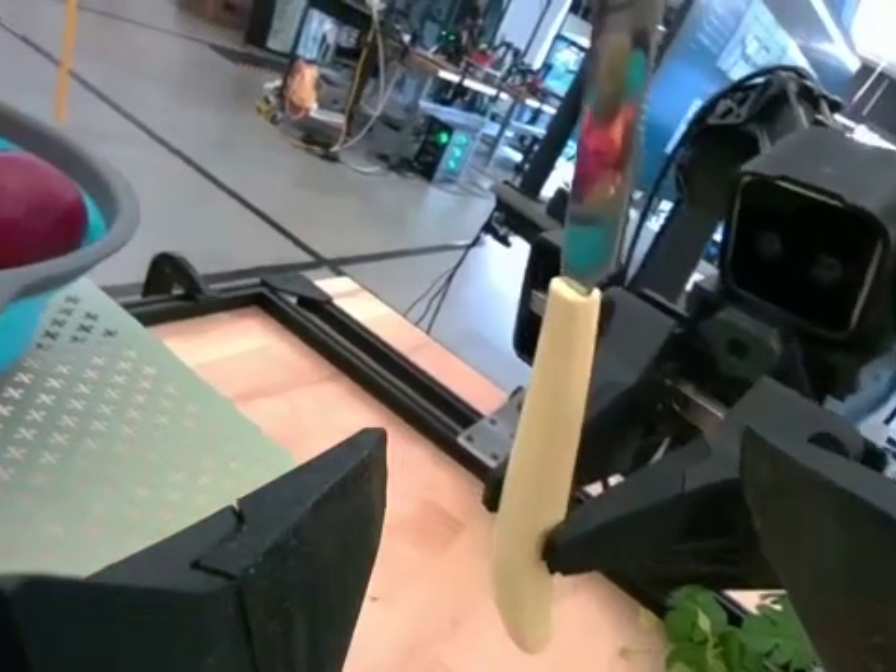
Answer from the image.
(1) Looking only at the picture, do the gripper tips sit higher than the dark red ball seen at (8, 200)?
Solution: No.
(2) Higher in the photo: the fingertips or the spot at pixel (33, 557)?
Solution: The fingertips.
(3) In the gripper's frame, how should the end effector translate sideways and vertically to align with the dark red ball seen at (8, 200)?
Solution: Left: 8.1 in and up: 1.1 in.
